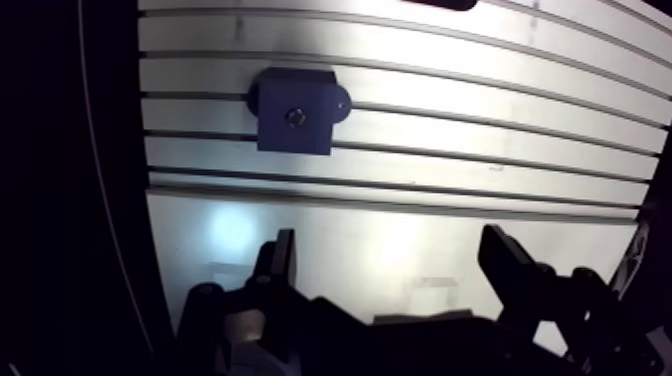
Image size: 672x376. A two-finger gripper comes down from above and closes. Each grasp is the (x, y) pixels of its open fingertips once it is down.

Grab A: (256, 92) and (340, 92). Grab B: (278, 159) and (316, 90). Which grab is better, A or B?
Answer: A

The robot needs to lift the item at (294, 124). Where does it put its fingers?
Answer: [[255, 107], [340, 112]]

